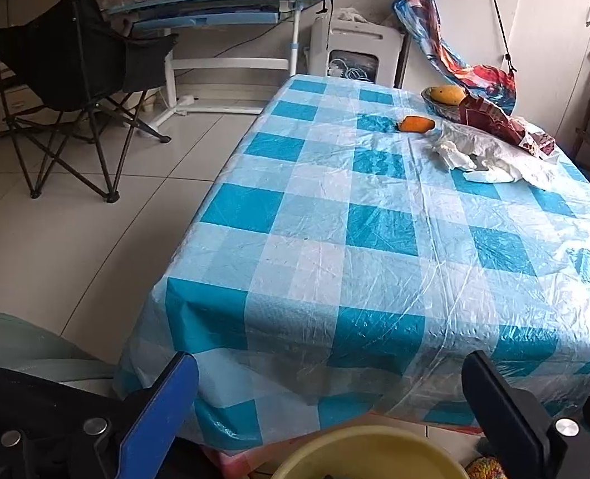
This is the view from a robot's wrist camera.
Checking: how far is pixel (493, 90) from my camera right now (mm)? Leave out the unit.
1097
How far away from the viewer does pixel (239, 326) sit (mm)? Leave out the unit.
206
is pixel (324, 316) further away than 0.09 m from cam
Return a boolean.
true
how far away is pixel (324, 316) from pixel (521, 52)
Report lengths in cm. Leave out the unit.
144.5
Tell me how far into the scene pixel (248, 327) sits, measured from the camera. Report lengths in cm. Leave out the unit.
20.6
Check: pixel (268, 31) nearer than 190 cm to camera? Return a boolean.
true
